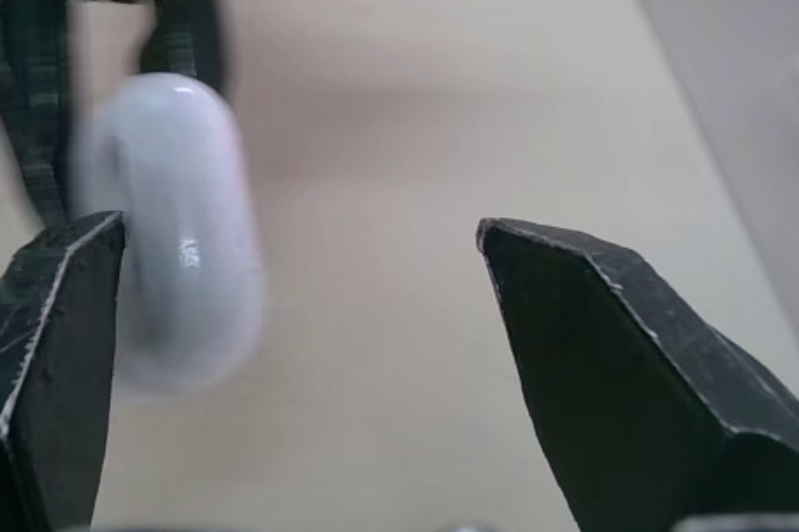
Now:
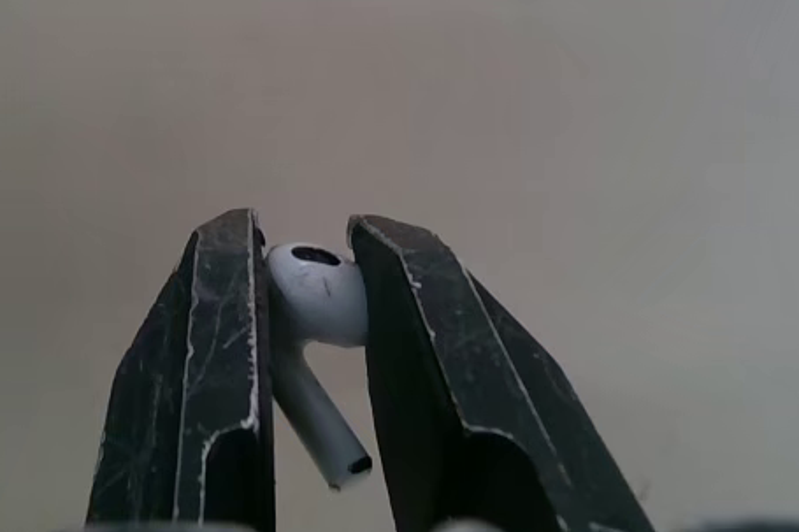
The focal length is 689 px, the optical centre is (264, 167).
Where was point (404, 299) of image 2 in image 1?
on the gripper
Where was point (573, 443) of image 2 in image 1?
on the gripper
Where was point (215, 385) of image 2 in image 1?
on the gripper
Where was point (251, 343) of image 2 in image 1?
on the gripper
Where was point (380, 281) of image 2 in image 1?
on the gripper
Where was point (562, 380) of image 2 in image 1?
on the gripper
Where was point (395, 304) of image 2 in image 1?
on the gripper
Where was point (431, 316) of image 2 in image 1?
on the gripper
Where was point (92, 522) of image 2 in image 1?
on the gripper
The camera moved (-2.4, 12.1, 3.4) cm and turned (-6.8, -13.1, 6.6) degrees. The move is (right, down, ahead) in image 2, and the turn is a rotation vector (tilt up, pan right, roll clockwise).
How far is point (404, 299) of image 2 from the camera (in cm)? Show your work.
In image 1: it moves with the camera, so can't triangulate
Depth by eye ≈ 7.3 cm
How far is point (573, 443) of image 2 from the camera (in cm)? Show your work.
In image 1: it moves with the camera, so can't triangulate
Depth by eye ≈ 5.8 cm
